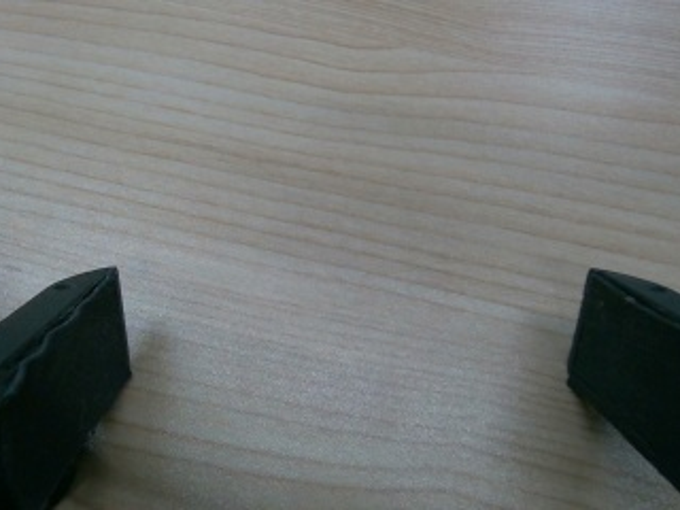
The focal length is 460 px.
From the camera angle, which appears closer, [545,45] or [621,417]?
[621,417]

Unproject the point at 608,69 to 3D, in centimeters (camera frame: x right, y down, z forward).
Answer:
(7.8, -5.4, 14.0)

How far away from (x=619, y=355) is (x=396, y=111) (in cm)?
8.2

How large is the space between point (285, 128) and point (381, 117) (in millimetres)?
26

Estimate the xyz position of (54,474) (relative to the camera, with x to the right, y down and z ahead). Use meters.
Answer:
(-0.040, 0.031, 0.062)

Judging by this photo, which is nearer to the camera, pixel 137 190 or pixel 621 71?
pixel 137 190

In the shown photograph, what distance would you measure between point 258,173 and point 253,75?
35 mm

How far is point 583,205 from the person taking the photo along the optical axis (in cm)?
11.8

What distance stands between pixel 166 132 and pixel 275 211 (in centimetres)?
3.9

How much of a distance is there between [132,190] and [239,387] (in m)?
0.057

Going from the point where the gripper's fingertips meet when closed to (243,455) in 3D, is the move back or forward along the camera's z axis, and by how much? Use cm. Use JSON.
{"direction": "back", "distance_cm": 2.5}

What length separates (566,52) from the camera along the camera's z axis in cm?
14.3

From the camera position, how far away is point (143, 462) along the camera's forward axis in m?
0.086

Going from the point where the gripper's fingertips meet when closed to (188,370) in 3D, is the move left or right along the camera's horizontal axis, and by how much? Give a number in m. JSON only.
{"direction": "left", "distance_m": 0.032}

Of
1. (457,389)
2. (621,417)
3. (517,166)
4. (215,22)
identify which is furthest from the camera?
(215,22)

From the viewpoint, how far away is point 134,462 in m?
0.086

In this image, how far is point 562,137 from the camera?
0.419 ft

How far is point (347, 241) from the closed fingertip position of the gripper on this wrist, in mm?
10

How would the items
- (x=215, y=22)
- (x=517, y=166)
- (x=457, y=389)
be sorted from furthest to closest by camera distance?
(x=215, y=22)
(x=517, y=166)
(x=457, y=389)

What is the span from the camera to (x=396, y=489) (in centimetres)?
8.7

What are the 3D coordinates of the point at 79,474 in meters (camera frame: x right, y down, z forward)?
(-0.049, 0.042, 0.084)

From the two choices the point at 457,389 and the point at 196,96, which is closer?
the point at 457,389

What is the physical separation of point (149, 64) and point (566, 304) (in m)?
0.129

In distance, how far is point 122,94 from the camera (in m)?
0.127

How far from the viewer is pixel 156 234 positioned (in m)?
0.108

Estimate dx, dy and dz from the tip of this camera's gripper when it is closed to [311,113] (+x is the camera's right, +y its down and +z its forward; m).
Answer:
(-0.008, -0.045, 0.014)

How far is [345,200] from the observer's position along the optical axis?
115 mm
